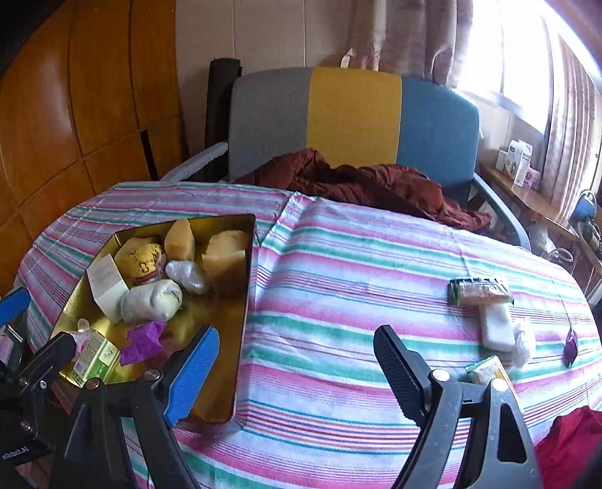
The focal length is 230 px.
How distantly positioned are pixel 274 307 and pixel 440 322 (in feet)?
0.711

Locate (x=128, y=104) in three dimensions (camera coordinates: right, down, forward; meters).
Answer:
(-0.845, -0.801, 0.725)

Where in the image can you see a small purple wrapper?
[571,344]

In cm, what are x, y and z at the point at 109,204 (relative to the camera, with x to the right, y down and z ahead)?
(-59.4, -18.6, 54.1)

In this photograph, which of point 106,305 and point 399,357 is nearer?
point 399,357

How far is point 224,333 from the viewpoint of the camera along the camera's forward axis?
0.809ft

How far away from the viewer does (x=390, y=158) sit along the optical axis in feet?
2.655

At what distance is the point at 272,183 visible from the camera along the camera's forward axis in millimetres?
580

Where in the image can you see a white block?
(496, 325)

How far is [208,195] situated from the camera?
0.502 metres

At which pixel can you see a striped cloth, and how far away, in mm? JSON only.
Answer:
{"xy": [338, 271], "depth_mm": 320}

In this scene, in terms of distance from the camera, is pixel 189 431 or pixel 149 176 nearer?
pixel 189 431

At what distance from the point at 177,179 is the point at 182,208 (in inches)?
13.39

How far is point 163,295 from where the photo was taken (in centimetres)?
23.2

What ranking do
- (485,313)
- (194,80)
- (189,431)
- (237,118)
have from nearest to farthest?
(189,431)
(485,313)
(237,118)
(194,80)

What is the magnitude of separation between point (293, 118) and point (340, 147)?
0.236 meters

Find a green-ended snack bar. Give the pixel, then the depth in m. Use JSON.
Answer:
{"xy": [480, 289], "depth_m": 0.254}

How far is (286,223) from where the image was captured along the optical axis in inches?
16.25

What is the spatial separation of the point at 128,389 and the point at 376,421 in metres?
0.205

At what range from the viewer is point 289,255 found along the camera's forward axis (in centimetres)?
34.6

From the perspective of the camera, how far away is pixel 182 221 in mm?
318
